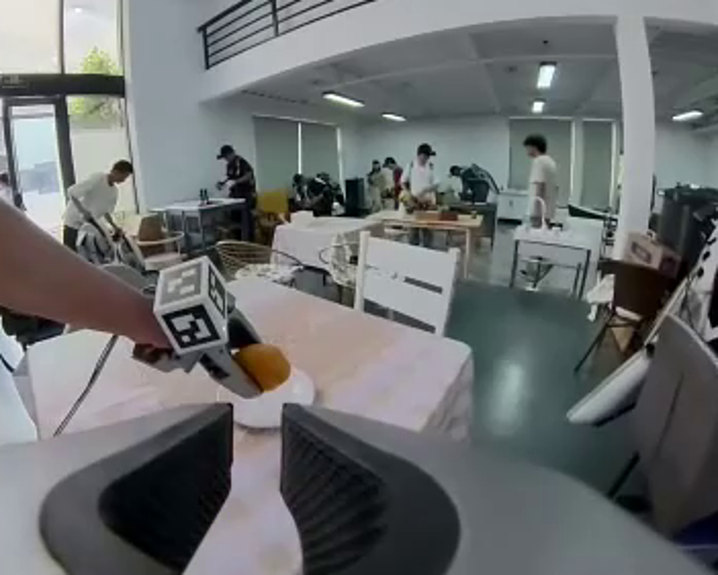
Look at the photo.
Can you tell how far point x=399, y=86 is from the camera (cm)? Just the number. 455.8
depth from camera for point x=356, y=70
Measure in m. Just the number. 3.784
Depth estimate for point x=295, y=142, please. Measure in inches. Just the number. 234.9
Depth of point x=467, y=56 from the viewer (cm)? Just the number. 323.1
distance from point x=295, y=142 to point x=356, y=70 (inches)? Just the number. 100.9
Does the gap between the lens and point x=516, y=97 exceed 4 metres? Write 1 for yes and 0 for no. 1
